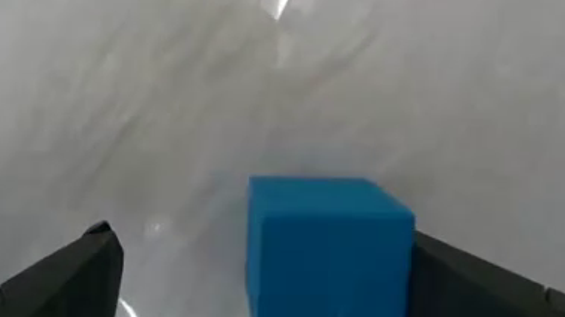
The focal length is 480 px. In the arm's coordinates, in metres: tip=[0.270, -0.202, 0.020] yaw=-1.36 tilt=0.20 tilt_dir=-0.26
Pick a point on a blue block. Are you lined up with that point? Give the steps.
Blue block: at (330, 225)
Spot straight below the gripper: (257, 246)
Error right in the image ~ 0.010 m
Error up in the image ~ 0.010 m
Image right, in the arm's axes = (cos(yaw), sin(yaw)) = (cos(-1.36), sin(-1.36)) = (0.209, -0.978)
Image up, in the arm's axes = (-sin(yaw), cos(yaw)) = (0.978, 0.209)
Move = error right * image right + error up * image up = 0.010 * (0.209, -0.978) + 0.010 * (0.978, 0.209) = (0.012, -0.008) m
New position = tip + move = (0.270, -0.202) + (0.012, -0.008) = (0.282, -0.210) m
Length of the move = sqrt(0.012**2 + (-0.008)**2) = 0.014 m
Lined up (within 0.02 m)? 0.014 < 0.02, so yes
